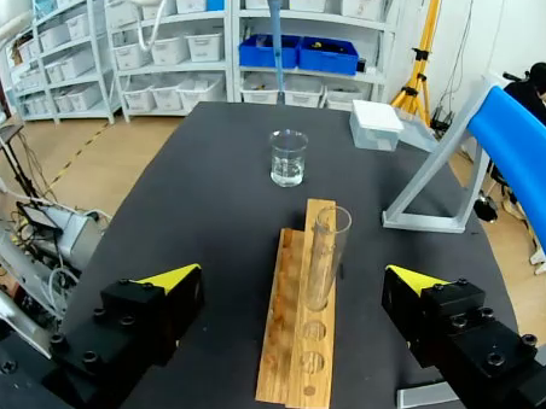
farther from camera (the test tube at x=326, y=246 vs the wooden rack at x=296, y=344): the wooden rack
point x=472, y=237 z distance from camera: 36.0 cm
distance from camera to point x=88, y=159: 176.8 cm
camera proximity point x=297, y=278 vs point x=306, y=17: point x=297, y=278
